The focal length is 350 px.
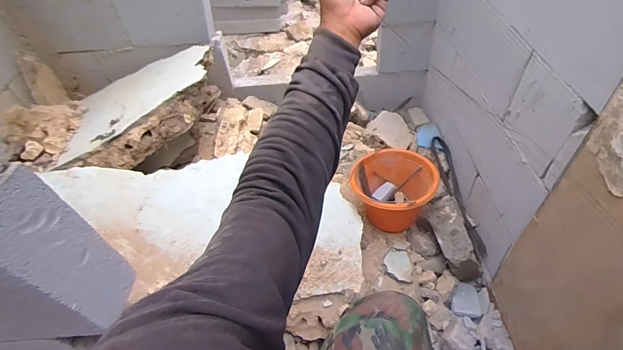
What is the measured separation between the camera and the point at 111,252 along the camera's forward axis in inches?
15.36

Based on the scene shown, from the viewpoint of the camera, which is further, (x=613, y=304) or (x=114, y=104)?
(x=114, y=104)

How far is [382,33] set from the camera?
1.354 meters

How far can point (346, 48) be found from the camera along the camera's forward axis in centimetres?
48.5

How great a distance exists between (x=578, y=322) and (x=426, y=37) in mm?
1085

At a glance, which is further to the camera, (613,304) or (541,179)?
(541,179)

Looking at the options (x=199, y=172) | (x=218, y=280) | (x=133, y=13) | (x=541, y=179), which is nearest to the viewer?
(x=218, y=280)

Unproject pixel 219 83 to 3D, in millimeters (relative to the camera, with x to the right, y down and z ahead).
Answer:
(-371, -372, 1441)

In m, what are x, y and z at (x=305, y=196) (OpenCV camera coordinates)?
(-0.006, 0.025, 0.415)

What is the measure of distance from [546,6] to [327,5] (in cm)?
49.5

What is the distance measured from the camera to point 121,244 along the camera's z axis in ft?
2.706

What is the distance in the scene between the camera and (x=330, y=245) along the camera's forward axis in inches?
37.44

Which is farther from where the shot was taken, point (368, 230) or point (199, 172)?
point (368, 230)

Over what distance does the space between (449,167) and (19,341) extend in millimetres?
1214

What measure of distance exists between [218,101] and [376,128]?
653 millimetres

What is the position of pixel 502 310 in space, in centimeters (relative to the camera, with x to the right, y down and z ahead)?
(52.7, 37.4, 93.0)

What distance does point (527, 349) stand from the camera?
2.706ft

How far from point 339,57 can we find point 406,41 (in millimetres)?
1009

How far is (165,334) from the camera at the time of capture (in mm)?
231

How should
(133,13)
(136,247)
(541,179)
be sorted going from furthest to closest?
(133,13) > (136,247) > (541,179)

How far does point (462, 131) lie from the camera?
1.135 m

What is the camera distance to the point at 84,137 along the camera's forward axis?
1.033m

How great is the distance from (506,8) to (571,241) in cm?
55.5
